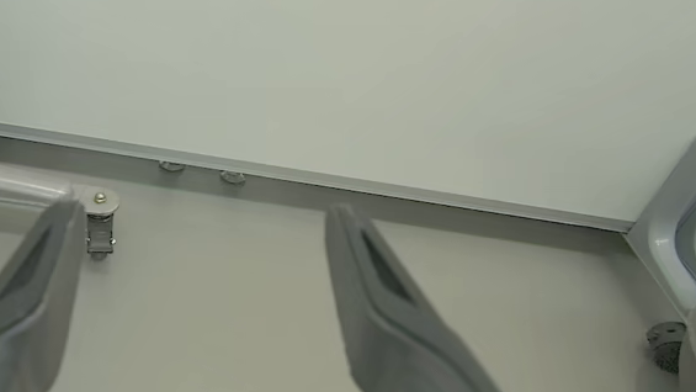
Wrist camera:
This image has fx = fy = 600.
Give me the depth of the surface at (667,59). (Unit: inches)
About 33.4 inches from the camera.
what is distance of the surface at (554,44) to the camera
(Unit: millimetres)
Maybe 818 millimetres.
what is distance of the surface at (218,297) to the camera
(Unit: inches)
Estimated at 29.5 inches.
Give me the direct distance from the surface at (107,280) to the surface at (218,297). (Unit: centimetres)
approx 14.5 centimetres
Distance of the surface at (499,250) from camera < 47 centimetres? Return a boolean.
false
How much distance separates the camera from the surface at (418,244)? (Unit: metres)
I'd estimate 0.951 metres.
